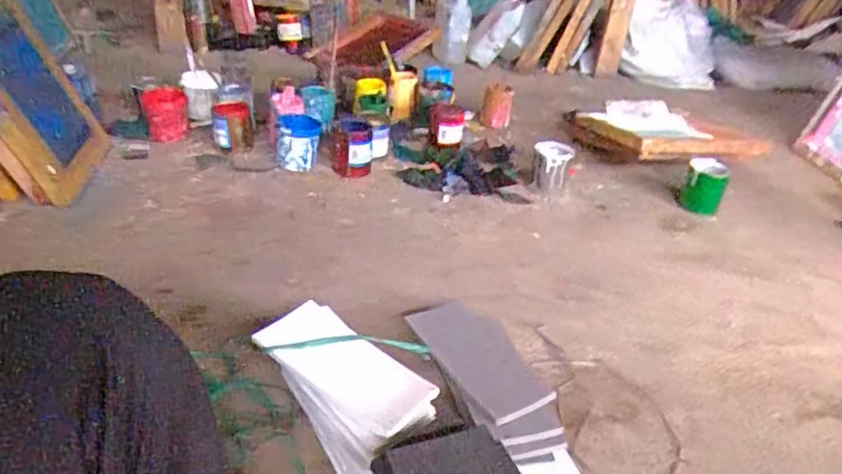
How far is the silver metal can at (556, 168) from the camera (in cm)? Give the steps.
Endpoints: (554, 140), (554, 197)
Real size ≈ 15.9 cm
Size in pixels = 197 - 140 = 57 px
Focal length ≈ 590 px
Depth = focal length × real size / size in pixels = 590 × 15.9 / 57 = 164.6 cm
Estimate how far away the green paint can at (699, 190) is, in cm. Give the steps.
Endpoints: (714, 158), (692, 213)
Real size ≈ 15.7 cm
Size in pixels = √((714 - 692)² + (213 - 158)²) = 59 px
Depth = focal length × real size / size in pixels = 590 × 15.7 / 59 = 157.0 cm
